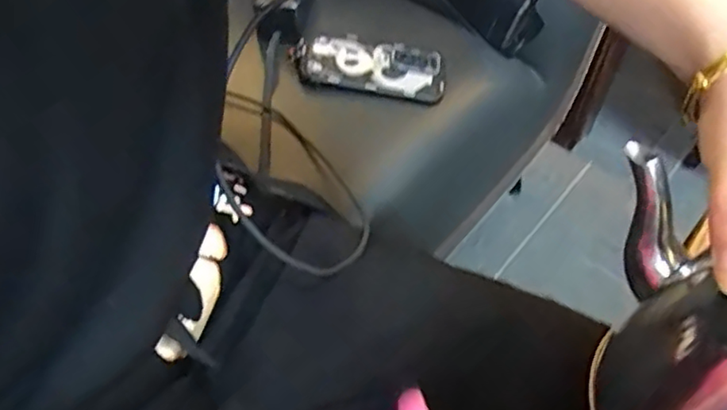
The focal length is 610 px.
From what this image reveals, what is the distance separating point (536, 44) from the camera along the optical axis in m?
0.779

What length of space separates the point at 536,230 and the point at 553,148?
17.0 centimetres

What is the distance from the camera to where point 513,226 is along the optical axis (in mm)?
1163

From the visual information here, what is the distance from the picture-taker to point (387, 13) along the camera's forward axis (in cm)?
81.1

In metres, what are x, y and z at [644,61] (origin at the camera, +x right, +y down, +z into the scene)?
(0.544, -0.277, 1.187)

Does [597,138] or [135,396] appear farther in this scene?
[597,138]

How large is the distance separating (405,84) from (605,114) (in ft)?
2.333

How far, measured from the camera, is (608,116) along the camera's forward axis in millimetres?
1248

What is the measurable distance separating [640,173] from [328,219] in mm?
277

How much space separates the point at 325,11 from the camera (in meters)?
0.790

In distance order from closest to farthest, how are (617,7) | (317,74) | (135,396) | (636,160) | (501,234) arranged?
1. (636,160)
2. (617,7)
3. (135,396)
4. (317,74)
5. (501,234)

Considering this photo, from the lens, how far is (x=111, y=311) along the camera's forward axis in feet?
1.089

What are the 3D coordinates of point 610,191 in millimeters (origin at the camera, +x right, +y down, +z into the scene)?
(450, -25, 1117)

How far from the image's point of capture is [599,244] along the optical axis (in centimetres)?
108.5

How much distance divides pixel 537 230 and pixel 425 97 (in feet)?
1.763

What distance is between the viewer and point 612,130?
4.070 feet

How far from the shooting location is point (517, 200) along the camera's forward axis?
3.797 feet

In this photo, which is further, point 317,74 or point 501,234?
point 501,234

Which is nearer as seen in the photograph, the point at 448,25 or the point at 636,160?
the point at 636,160

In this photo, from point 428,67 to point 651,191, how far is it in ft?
1.522

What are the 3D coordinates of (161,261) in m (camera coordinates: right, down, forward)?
(-0.109, 0.030, 0.333)

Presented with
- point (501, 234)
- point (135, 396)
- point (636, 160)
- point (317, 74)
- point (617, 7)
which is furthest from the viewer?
point (501, 234)

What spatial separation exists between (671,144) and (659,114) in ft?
0.210
